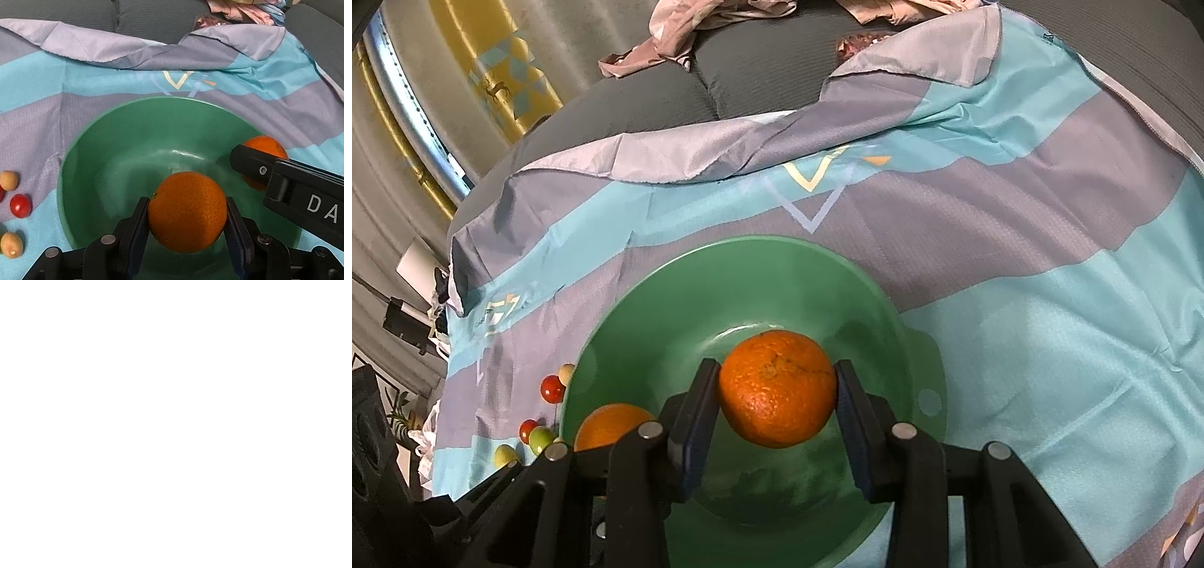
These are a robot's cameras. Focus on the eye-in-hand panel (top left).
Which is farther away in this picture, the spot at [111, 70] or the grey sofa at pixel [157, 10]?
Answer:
the grey sofa at pixel [157, 10]
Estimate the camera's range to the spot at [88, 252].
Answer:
roughly 6.3 centimetres
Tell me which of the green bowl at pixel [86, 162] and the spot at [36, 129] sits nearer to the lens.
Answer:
the green bowl at pixel [86, 162]
